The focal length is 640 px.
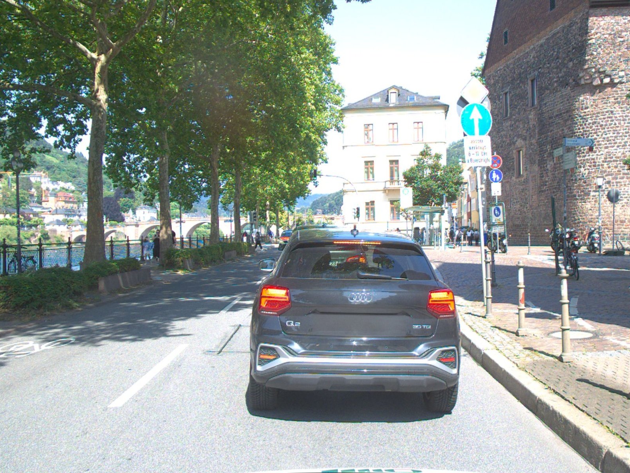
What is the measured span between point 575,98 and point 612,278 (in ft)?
89.3

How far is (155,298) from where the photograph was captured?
15.7 metres

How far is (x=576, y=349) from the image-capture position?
6.90m

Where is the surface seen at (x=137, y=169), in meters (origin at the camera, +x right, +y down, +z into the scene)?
(-11.03, -3.97, 39.96)

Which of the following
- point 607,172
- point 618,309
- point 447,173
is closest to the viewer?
point 618,309

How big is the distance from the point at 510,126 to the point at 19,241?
129ft

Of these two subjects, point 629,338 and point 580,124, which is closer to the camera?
point 629,338

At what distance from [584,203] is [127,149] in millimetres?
27424

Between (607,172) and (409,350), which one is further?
(607,172)

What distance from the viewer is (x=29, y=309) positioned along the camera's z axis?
12.5 meters

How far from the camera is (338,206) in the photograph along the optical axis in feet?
227

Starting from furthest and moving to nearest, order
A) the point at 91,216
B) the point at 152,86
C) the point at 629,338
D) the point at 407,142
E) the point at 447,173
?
the point at 407,142 → the point at 447,173 → the point at 152,86 → the point at 91,216 → the point at 629,338

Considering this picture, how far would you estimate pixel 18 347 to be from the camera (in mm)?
9361

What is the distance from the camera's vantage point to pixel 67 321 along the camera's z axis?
39.2 ft

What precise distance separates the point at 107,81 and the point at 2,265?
6.33m

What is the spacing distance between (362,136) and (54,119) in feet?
152

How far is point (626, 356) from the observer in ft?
21.0

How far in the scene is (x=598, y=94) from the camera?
38.6 meters

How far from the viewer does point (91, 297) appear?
628 inches

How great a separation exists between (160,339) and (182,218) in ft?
112

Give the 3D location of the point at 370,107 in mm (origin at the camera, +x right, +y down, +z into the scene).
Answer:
(5991, -13253, 68426)

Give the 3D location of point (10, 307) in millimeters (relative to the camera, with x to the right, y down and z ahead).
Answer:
(-5774, 1284, 12272)

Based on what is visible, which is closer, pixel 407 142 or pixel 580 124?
pixel 580 124
